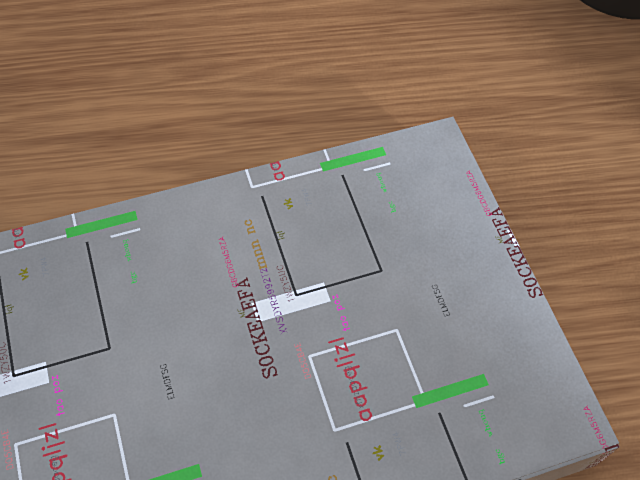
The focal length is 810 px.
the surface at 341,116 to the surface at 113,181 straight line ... 9.6 cm
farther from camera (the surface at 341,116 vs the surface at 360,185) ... The surface at 341,116
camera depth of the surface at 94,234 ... 27.7 cm
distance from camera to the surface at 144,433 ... 24.4 cm
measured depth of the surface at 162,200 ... 28.4 cm
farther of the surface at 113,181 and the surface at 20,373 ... The surface at 113,181
